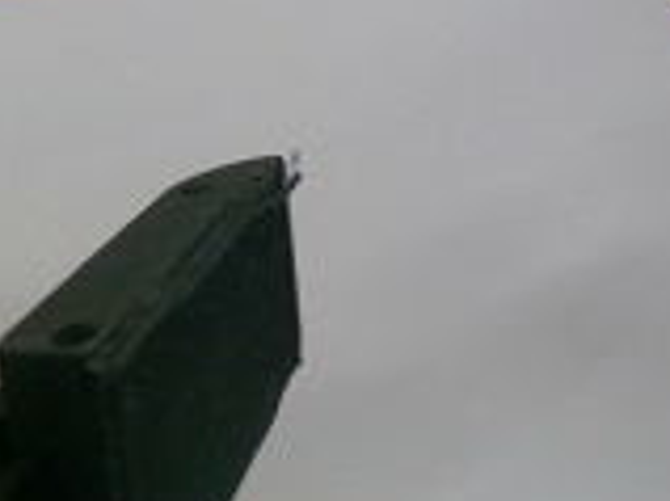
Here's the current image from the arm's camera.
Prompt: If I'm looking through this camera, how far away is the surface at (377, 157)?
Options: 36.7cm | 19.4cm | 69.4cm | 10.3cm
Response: 36.7cm

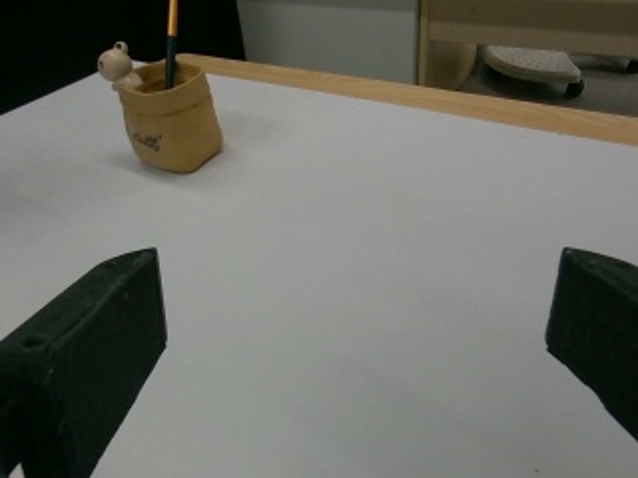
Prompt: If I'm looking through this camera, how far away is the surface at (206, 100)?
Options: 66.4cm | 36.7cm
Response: 36.7cm

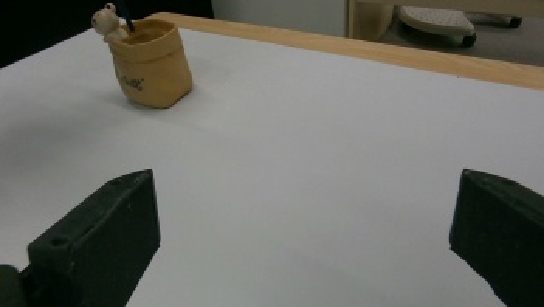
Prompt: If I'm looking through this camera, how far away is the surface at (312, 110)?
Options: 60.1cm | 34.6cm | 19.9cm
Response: 34.6cm

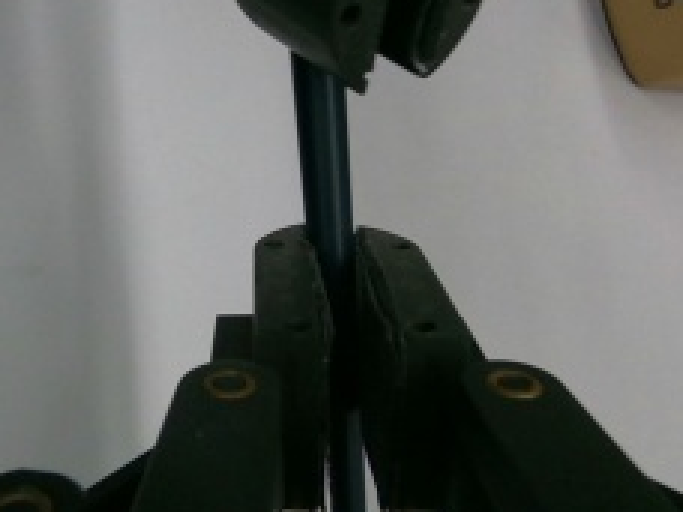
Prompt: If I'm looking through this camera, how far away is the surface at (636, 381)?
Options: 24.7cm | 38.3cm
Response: 24.7cm

